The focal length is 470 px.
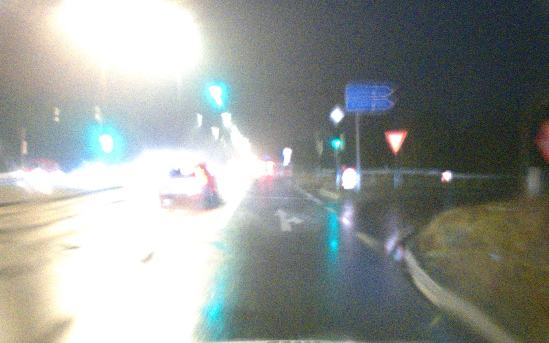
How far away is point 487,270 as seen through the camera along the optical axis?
5927 mm

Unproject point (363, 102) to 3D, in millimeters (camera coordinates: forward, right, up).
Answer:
(24912, 4757, 3494)

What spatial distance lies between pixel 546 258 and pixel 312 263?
134 inches

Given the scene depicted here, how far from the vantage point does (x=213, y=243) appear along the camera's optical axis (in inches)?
334

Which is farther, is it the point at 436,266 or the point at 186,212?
the point at 186,212

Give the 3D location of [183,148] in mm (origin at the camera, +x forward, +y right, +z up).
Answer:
(49388, -9575, 2282)

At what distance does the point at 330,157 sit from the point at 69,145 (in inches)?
2481

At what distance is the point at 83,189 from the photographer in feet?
70.0

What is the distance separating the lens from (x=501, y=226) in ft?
32.1

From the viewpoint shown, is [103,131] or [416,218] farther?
[103,131]

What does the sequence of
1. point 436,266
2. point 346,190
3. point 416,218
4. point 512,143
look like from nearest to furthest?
point 436,266, point 416,218, point 512,143, point 346,190

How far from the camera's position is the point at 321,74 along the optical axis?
25051mm

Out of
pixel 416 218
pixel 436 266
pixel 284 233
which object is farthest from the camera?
pixel 416 218

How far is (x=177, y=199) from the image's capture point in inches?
619

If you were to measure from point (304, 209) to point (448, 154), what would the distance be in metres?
21.9

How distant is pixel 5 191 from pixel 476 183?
28.0 m

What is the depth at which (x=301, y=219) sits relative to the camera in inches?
492

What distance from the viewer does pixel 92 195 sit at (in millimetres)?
19907

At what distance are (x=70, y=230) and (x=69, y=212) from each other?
406 cm

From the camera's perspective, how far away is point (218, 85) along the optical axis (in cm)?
2604

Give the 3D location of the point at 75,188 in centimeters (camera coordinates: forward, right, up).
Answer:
(2223, -939, -74)

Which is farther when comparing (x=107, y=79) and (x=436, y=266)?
(x=107, y=79)

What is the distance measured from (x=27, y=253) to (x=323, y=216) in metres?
7.53
